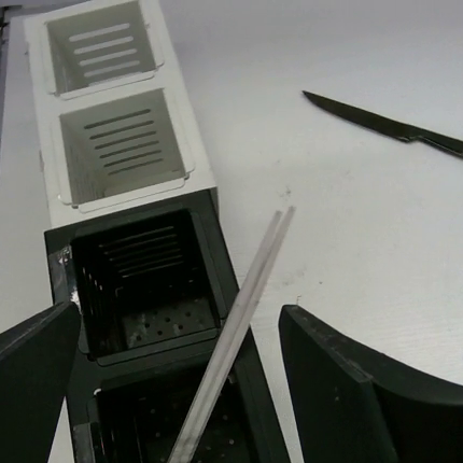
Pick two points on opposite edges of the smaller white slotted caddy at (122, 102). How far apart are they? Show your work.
Actual size ≈ 10.3 cm
Opposite edges: (38, 121), (185, 89)
Size in the image = √((185 - 38)² + (121 - 89)²) = 150 px
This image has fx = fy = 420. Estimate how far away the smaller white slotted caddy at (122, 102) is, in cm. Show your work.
Distance from the camera = focal length × actual size / size in the image = 420 × 10.3 / 150 = 28.8 cm
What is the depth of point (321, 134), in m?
0.418
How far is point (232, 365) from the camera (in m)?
0.223
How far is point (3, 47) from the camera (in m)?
0.515
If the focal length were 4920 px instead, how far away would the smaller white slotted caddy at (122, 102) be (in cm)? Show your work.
Distance from the camera = focal length × actual size / size in the image = 4920 × 10.3 / 150 = 337.8 cm
